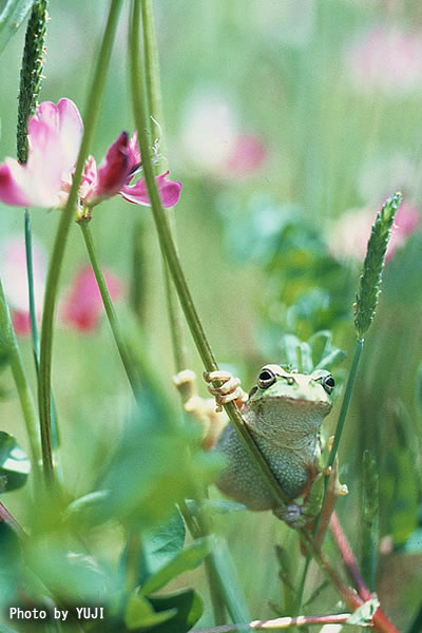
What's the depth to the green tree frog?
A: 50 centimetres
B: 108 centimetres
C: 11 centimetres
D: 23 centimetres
D
